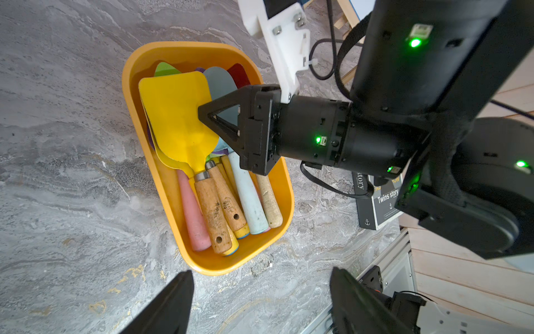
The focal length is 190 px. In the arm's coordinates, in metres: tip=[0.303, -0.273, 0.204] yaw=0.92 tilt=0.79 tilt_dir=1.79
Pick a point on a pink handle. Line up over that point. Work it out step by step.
Pink handle: at (199, 237)
Going straight down, the gripper lands at: (191, 228)
Offset right in the picture ≈ 0.008 m
Offset up in the picture ≈ -0.010 m
Picture right, in the arm's axes = (cos(yaw), sin(yaw)) = (cos(0.92), sin(0.92)) = (0.606, 0.796)
Picture up, in the arm's axes = (-sin(yaw), cos(yaw)) = (-0.796, 0.606)
Move = offset right · picture right + offset up · picture up = 0.008 · (0.606, 0.796) + (-0.010) · (-0.796, 0.606) = (0.013, 0.000) m
New position = tip + move = (0.303, -0.273) + (0.013, 0.000) = (0.316, -0.273) m
Distance to move = √(0.013² + 0.000²) = 0.013 m
Lined up before moving (within 0.02 m)? 0.013 < 0.02, so yes
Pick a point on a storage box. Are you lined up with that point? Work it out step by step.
Storage box: at (188, 56)
Going straight down, the gripper lands at: (191, 228)
Offset right in the picture ≈ -0.017 m
Offset up in the picture ≈ 0.179 m
Picture right, in the arm's axes = (cos(yaw), sin(yaw)) = (cos(0.92), sin(0.92)) = (0.606, 0.796)
Picture up, in the arm's axes = (-sin(yaw), cos(yaw)) = (-0.796, 0.606)
Move = offset right · picture right + offset up · picture up = -0.017 · (0.606, 0.796) + 0.179 · (-0.796, 0.606) = (-0.153, 0.095) m
New position = tip + move = (0.303, -0.273) + (-0.153, 0.095) = (0.150, -0.178) m
Distance to move = √((-0.153)² + 0.095²) = 0.180 m
Lined up (within 0.02 m)? 0.180 ≥ 0.02, so no
